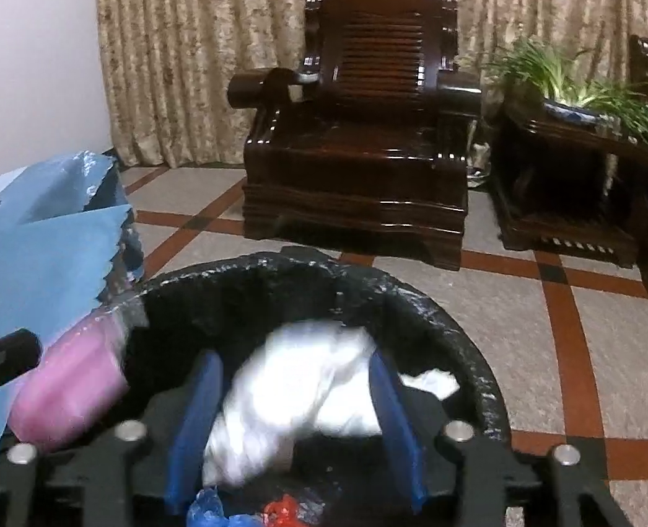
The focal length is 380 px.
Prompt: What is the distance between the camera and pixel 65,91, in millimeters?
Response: 1828 mm

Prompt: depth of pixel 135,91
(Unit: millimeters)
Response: 2120 mm

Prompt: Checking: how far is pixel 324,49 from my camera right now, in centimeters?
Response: 155.1 cm

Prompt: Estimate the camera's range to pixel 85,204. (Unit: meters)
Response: 0.893 m

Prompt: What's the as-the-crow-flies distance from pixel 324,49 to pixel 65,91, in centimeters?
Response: 167.2 cm

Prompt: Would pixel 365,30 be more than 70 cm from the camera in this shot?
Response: yes

